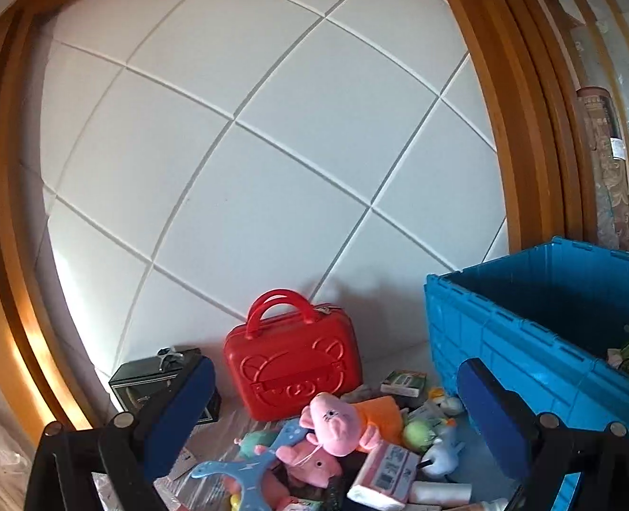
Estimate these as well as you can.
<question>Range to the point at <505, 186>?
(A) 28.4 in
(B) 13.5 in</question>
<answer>(A) 28.4 in</answer>
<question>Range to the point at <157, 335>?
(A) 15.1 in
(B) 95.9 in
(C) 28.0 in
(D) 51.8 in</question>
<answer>(C) 28.0 in</answer>
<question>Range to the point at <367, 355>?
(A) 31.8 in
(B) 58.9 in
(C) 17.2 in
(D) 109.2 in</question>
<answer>(A) 31.8 in</answer>
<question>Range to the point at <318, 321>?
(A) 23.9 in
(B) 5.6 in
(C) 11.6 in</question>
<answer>(A) 23.9 in</answer>
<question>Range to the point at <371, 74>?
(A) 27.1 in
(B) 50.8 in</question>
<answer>(A) 27.1 in</answer>
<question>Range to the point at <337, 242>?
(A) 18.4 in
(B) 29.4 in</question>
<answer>(B) 29.4 in</answer>
